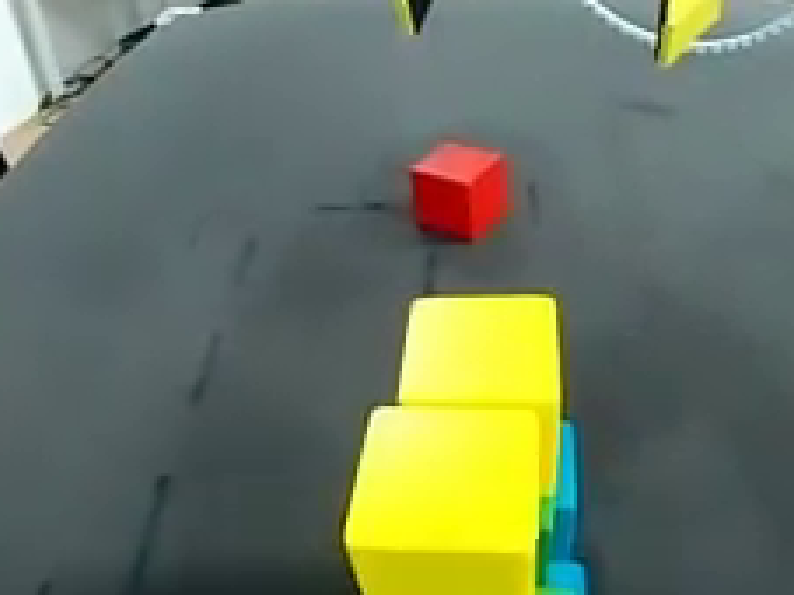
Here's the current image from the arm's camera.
**Question:** width of the red cube at <459, 187> more than 20 millimeters? Reply YES or NO.
**Answer:** YES.

**Question:** Seen from the camera, does the yellow cube at <445, 509> appear farther or closer than the red cube at <459, 187>?
**Answer:** Closer.

**Question:** As seen in the frame, should the red cube at <459, 187> be carried up or down to reach the yellow cube at <445, 509>?
**Answer:** Down.

